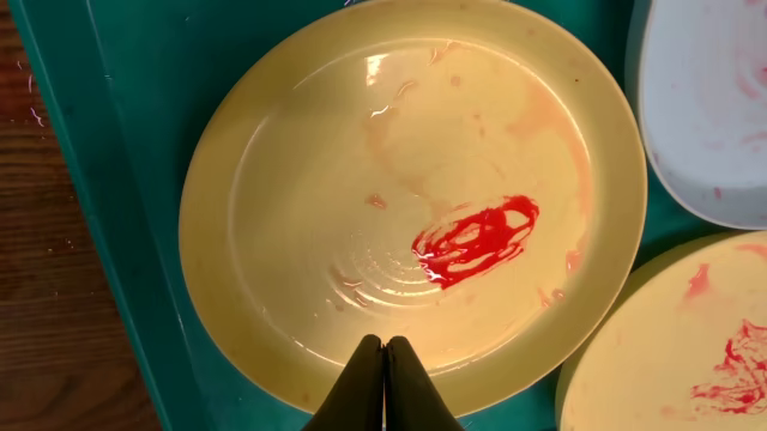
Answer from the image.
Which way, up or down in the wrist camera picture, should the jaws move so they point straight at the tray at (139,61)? Judging by the wrist camera, the tool tip reaches alignment with the tray at (139,61) by moving up.
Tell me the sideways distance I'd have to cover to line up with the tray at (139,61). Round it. The lateral shift required before the jaws line up with the tray at (139,61) is 3 in left.
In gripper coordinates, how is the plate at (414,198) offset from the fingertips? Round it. In gripper coordinates, the offset from the fingertips to the plate at (414,198) is 1 in right, 0 in up and 3 in forward.
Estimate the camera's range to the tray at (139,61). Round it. The tray at (139,61) is at a depth of 5 in.
